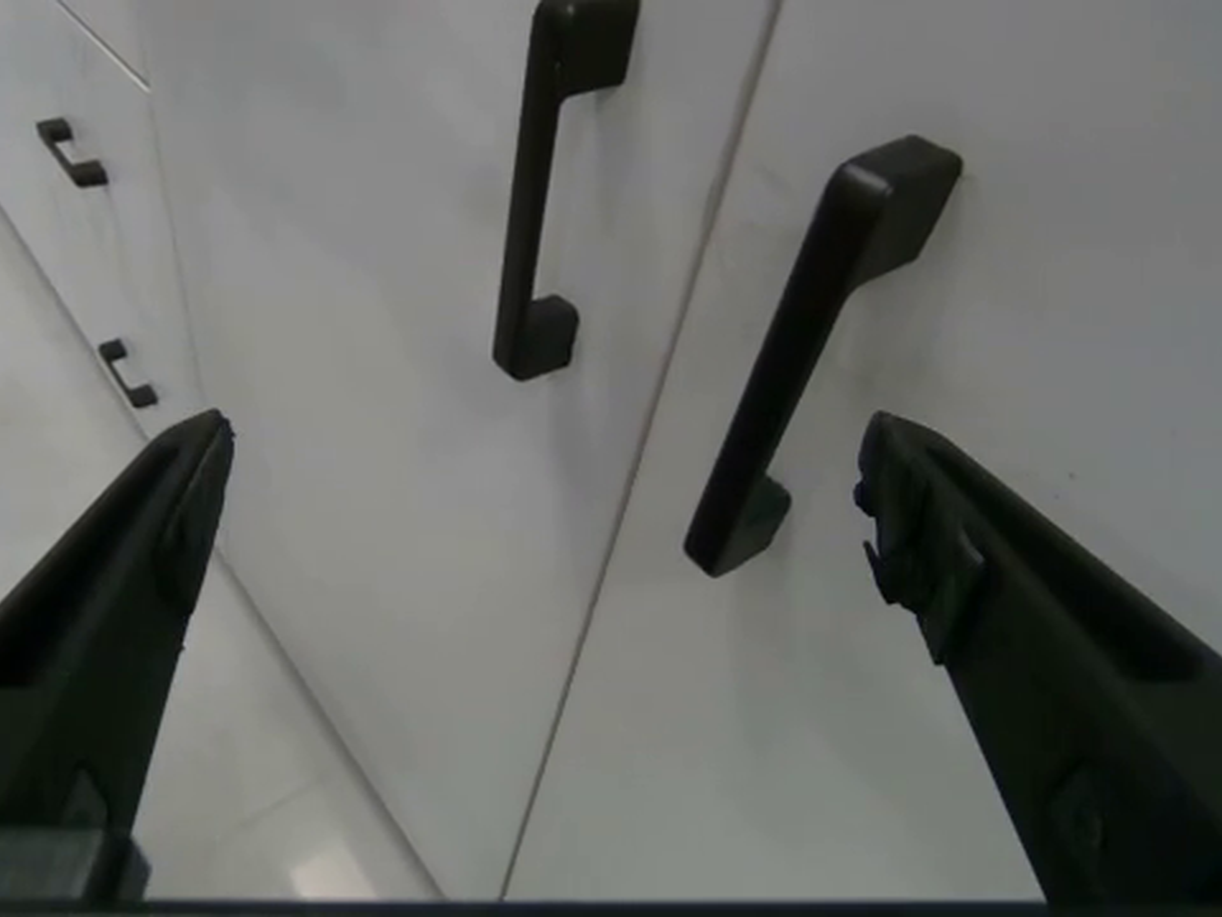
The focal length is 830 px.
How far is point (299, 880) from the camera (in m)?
0.637
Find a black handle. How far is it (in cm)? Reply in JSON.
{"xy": [887, 192], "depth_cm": 12.3}
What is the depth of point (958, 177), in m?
0.133
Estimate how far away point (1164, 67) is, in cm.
10.4
